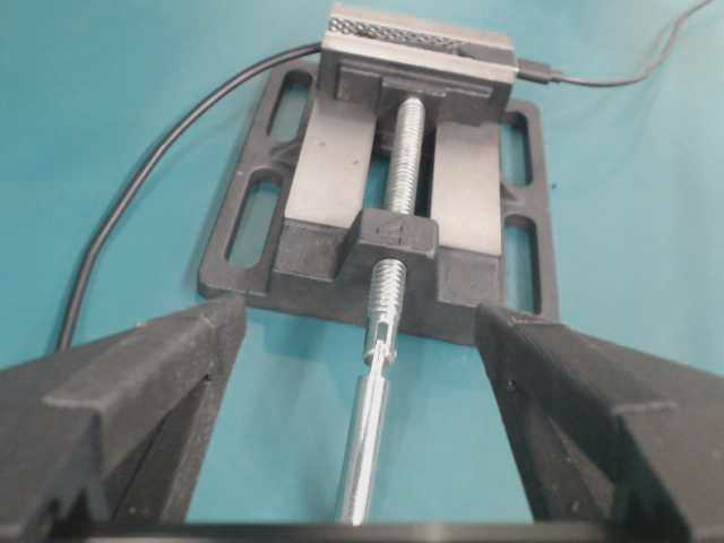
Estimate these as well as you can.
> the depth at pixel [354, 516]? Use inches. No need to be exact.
9 in
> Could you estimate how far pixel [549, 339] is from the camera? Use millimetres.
127 mm
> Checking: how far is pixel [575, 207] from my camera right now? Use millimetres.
403 mm
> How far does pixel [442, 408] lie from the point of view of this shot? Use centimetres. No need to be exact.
30 cm
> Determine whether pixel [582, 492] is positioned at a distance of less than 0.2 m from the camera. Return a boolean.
true
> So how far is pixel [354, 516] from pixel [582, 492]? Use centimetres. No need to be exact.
13 cm
